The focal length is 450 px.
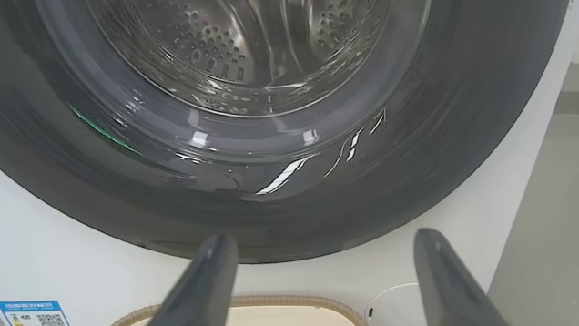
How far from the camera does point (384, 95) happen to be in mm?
346

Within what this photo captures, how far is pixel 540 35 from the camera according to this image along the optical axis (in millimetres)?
277

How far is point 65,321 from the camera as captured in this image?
1.594 ft

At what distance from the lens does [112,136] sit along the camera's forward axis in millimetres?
357

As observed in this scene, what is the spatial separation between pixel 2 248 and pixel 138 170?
0.627 ft

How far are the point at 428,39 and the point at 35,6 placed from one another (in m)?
0.28

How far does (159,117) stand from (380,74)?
181 millimetres

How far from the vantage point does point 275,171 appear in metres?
0.37

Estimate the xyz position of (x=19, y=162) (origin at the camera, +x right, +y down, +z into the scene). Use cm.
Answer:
(-19.6, 0.0, 34.5)

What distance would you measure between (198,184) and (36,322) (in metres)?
0.27

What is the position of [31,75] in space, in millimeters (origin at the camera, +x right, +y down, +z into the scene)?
(-183, -63, 336)

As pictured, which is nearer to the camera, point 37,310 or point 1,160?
point 1,160

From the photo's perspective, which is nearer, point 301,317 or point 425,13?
point 425,13

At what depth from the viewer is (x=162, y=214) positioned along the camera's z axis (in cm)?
37.1

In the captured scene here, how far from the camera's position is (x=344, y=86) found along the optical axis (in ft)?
1.20

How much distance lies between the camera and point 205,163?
36.6 cm

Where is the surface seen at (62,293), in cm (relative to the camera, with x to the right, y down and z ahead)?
(-22.6, 13.1, 47.0)

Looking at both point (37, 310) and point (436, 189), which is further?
point (37, 310)

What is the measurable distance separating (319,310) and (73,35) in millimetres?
309

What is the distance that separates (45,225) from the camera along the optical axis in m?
0.43

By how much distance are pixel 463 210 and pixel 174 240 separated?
0.26 metres
